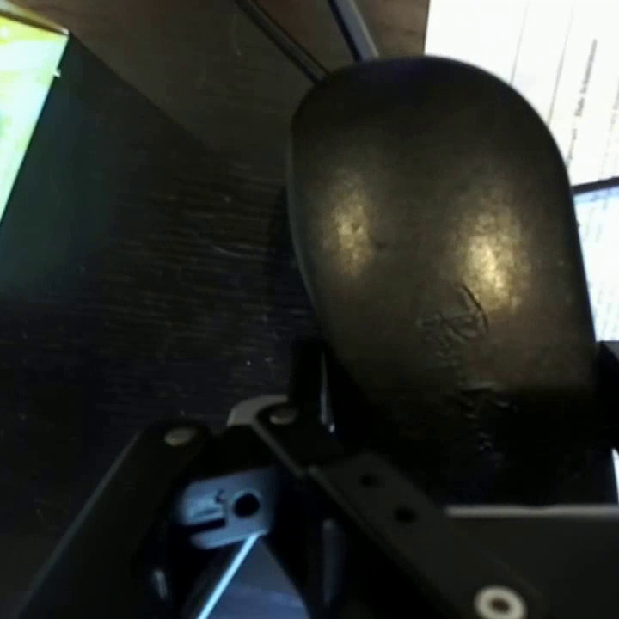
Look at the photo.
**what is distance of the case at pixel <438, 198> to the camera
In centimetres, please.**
15.0 cm

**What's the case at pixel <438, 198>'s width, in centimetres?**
6.6 cm

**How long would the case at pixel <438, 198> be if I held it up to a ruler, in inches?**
4.3 in

